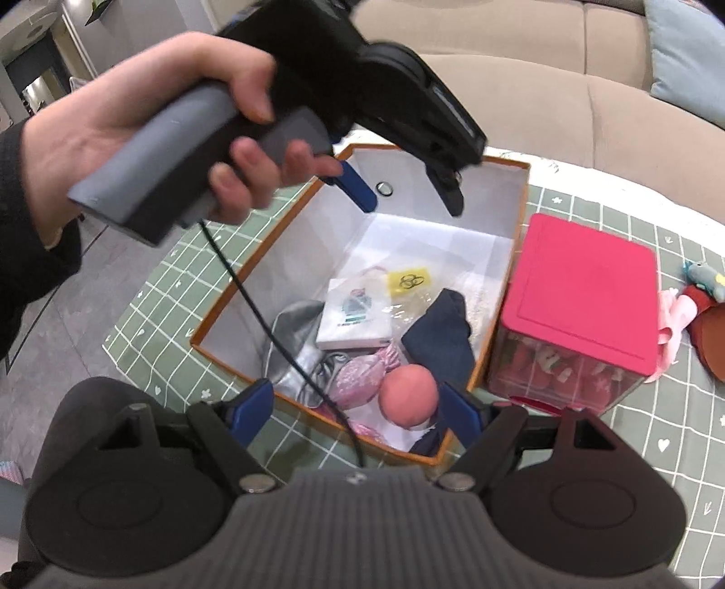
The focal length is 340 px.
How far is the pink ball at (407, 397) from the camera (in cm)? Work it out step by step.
Real size ≈ 5.4 cm
Opposite edges: (395, 424), (423, 367)
Size in pixels = √((423 - 395)² + (424 - 367)²) = 64 px
Depth = focal length · real size / size in pixels = 340 · 5.4 / 64 = 28.7 cm
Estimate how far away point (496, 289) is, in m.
0.35
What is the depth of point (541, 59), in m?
0.76
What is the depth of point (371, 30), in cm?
100.3
